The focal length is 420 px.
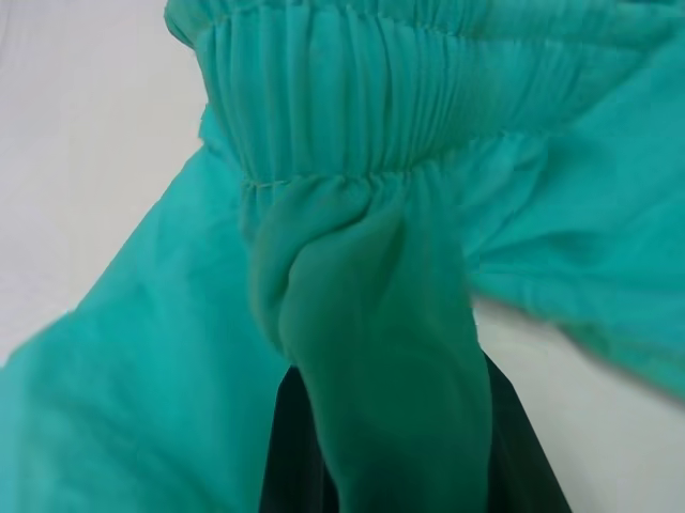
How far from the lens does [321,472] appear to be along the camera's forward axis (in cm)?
6.0

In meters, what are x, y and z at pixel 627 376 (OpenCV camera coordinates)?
(0.081, 0.034, 0.119)

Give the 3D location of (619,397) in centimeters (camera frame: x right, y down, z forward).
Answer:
(8.0, 4.1, 12.2)

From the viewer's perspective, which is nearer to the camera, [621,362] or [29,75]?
[621,362]

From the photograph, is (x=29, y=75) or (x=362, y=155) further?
(x=29, y=75)

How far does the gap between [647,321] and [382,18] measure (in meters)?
0.104

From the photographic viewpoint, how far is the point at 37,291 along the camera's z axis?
0.217 m

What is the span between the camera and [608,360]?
11.9 cm

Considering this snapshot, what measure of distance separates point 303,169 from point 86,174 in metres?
0.218

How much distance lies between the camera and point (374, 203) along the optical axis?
7.5 cm

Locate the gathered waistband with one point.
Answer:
[353, 118]

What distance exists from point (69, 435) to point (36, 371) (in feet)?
0.082

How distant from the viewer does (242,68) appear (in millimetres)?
70

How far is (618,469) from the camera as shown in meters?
0.118

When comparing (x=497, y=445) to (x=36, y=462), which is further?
(x=36, y=462)

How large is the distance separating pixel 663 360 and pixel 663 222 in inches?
1.52

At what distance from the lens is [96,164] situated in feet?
0.780

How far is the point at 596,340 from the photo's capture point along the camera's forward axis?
0.386 ft
